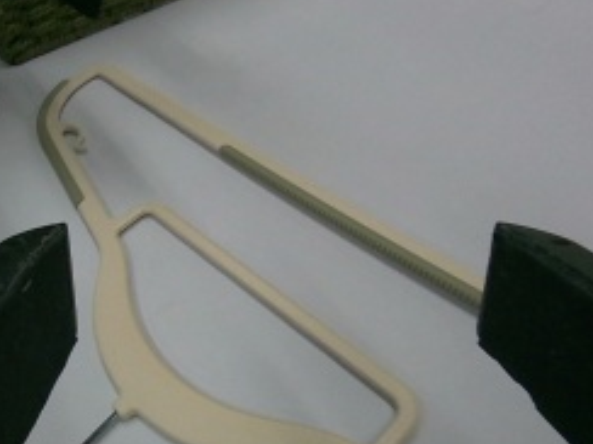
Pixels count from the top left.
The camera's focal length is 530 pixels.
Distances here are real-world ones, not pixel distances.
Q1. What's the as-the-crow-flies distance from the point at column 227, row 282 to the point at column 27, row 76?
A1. 228mm.

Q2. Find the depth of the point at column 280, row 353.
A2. 199mm.

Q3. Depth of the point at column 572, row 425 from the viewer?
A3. 82mm.

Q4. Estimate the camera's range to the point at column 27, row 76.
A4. 337mm.

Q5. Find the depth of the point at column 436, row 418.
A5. 182mm.

